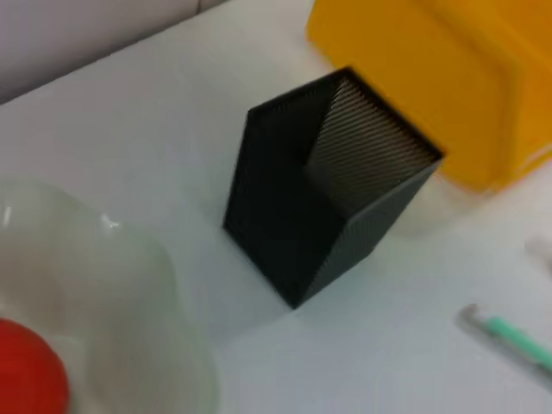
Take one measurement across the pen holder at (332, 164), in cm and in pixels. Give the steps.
True span ≈ 12.1 cm
Edge pixels: (245, 250), (385, 102)
Span in pixels = √((385 − 245)² + (250 − 102)²) = 204 px
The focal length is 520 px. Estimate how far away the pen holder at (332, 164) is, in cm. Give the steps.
Distance from the camera = focal length × true span ÷ span in pixels = 520 × 12.1 ÷ 204 = 30.8 cm
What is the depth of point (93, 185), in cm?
34.3
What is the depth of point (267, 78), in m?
0.442
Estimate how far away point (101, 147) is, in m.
0.362
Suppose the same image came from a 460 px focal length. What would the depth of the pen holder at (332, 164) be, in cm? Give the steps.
Distance from the camera = focal length × true span ÷ span in pixels = 460 × 12.1 ÷ 204 = 27.3 cm
